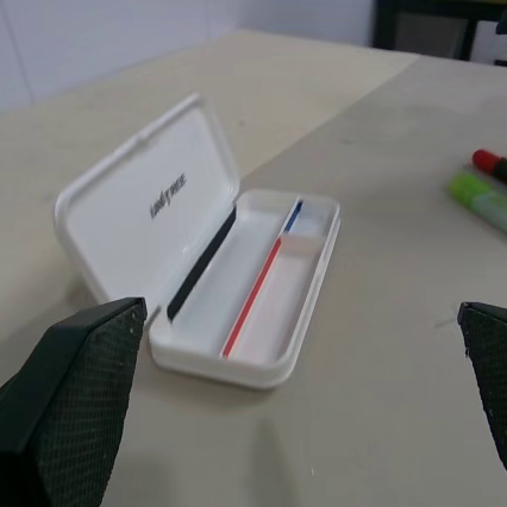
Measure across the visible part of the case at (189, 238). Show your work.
Actual size ~ 13.6 cm
Endpoints: (96, 165), (305, 329)
Size in pixels = sqrt((305 - 96)**2 + (329 - 165)**2) = 266 px
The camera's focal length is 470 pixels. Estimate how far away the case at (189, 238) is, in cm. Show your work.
Distance from the camera = focal length * actual size / size in pixels = 470 * 13.6 / 266 = 24.0 cm
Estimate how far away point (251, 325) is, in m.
0.271
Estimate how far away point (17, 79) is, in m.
0.626
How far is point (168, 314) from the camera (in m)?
0.266
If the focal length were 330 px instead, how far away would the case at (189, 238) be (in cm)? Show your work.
Distance from the camera = focal length * actual size / size in pixels = 330 * 13.6 / 266 = 16.9 cm
